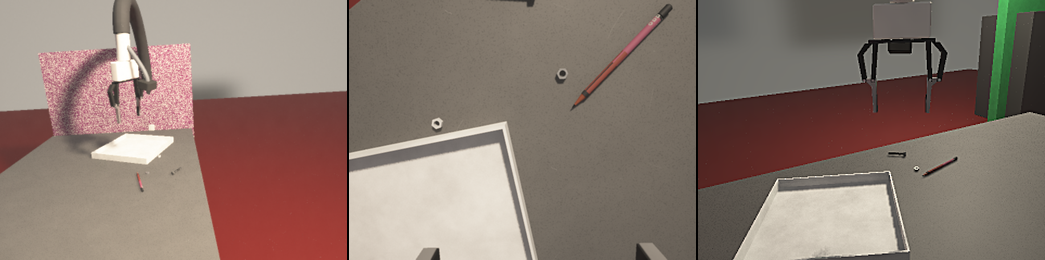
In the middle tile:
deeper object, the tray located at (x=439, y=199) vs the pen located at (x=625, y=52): The tray.
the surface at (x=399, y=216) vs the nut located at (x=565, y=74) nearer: The nut located at (x=565, y=74).
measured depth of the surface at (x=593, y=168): 10.6 in.
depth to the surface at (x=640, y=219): 11.0 in.
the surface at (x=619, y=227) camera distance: 11.1 in.
